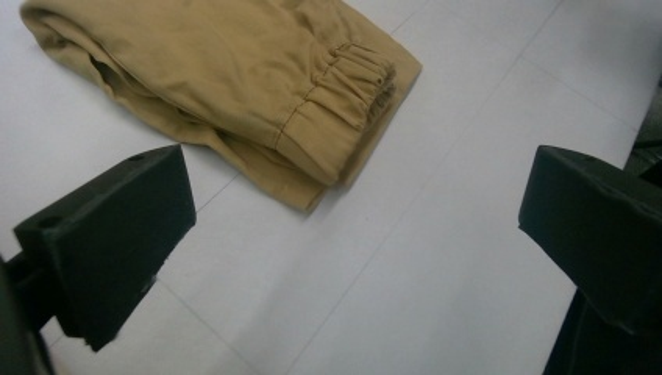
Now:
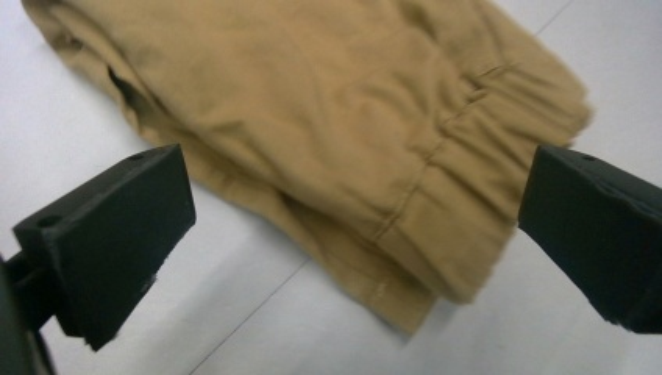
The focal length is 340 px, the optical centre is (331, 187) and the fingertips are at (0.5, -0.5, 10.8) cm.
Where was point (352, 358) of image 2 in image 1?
[269, 231]
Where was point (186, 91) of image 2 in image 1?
[147, 65]
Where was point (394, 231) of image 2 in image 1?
[283, 135]
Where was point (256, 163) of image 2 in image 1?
[197, 107]
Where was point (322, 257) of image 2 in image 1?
[246, 168]
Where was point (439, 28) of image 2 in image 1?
[315, 26]
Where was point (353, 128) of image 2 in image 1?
[259, 84]
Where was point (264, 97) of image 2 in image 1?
[201, 68]
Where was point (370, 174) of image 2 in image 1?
[267, 104]
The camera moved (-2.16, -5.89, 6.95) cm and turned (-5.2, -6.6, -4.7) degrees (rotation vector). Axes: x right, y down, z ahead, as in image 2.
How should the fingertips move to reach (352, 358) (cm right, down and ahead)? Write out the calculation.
Match in image 1: (269, 231)
Lens distortion: small
Without the rotation = (269, 231) rotated by (5.2, 6.6, 4.7) degrees = (307, 196)
Parallax in y = 196 - 358 = -162 px
Pixels from centre = 196 - 187 = 9 px
Depth = (focal length × move down - pixels from centre × move ahead) / parallax = (340 × (-5.89) - 9 × 6.95) / (-162) = (-2002.6 - 62.55) / (-162) = -2065.15 / (-162) = 12.7 cm
Right of the camera = (x - centre x) × depth / focal length = (352 - 331) × 12.7 / 340 = 0.8 cm
Down from the camera = (y - centre y) × depth / focal length = (358 - 187) × 12.7 / 340 = 6.4 cm
Offset = (right, down, depth) - fingertips = (0.8, 6.4, 12.7) - (0.5, -0.5, 10.8) = (0.3, 6.9, 1.9) cm
If I closed now, would that point be between the fingertips? no
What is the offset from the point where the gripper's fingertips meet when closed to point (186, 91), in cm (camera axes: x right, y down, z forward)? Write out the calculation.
Match in image 1: (147, 65)
Lens distortion: small
Without the rotation = (147, 65) rotated by (5.2, 6.6, 4.7) degrees = (200, 23)
Parallax in y = 23 - 91 = -68 px
Pixels from centre = 23 - 187 = -164 px
Depth = (focal length × move down - pixels from centre × move ahead) / parallax = (340 × (-5.89) - (-164) × 6.95) / (-68) = (-2002.6 - (-1139.8)) / (-68) = -862.8 / (-68) = 12.7 cm
Right of the camera = (x - centre x) × depth / focal length = (186 - 331) × 12.7 / 340 = -5.4 cm
Down from the camera = (y - centre y) × depth / focal length = (91 - 187) × 12.7 / 340 = -3.6 cm
Offset = (right, down, depth) - fingertips = (-5.4, -3.6, 12.7) - (0.5, -0.5, 10.8) = (-5.9, -3.1, 1.9) cm
If I closed now, would that point be between the fingertips? no
